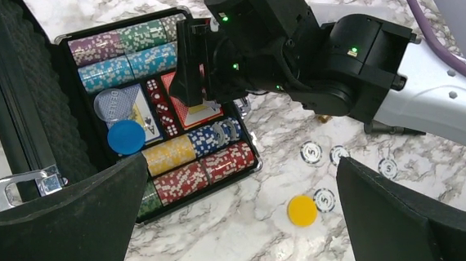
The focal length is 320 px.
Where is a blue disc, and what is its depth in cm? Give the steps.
Position in the image: (126, 136)
Edges: (107, 137), (145, 137)
Span in the image = 145 - 107 = 38 px
Actual span: about 5.0 cm
Distance = focal length * actual span / span in the image = 320 * 5.0 / 38 = 42.1 cm
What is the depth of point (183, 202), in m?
0.443
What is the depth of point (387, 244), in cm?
9.5
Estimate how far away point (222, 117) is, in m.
0.500
